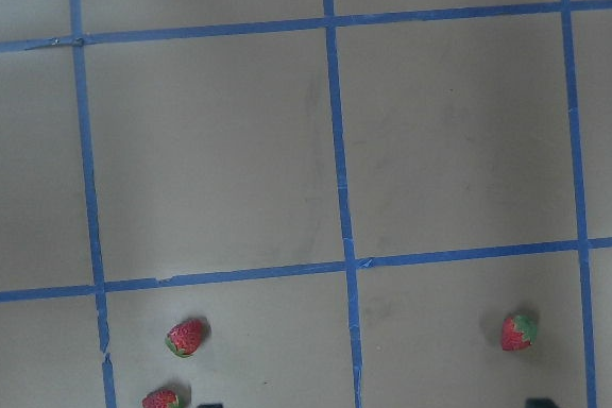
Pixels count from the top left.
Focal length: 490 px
**Quick one: is the strawberry @ column 520, row 329 under 1.3 centimetres wide?**
No

